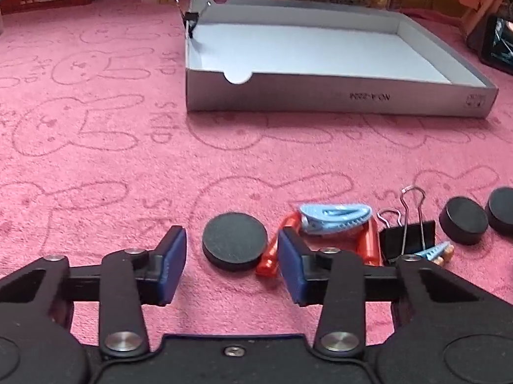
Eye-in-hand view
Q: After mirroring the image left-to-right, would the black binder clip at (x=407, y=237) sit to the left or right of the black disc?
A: left
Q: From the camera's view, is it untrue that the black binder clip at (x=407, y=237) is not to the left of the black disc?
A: no
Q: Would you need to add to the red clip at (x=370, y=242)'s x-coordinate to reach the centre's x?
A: no
